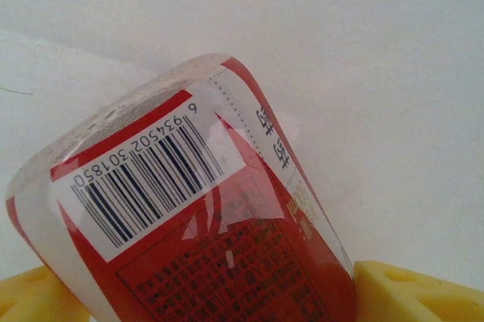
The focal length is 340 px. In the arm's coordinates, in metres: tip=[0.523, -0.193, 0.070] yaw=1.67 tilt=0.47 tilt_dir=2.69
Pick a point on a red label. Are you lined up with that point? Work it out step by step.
Red label: at (224, 266)
Spot straight below the gripper: (221, 278)
Offset right in the picture ≈ -0.004 m
Offset up in the picture ≈ 0.011 m
Picture right, in the arm's axes = (cos(yaw), sin(yaw)) = (cos(1.67), sin(1.67)) = (-0.099, 0.995)
Picture up, in the arm's axes = (-sin(yaw), cos(yaw)) = (-0.995, -0.099)
Move = offset right * picture right + offset up * picture up = -0.004 * (-0.099, 0.995) + 0.011 * (-0.995, -0.099) = (-0.011, -0.005) m
Target = tip + move = (0.523, -0.193) + (-0.011, -0.005) = (0.512, -0.198) m
Distance to move = sqrt((-0.011)^2 + (-0.005)^2) = 0.012 m
Lined up (within 0.02 m)? 0.012 < 0.02, so yes
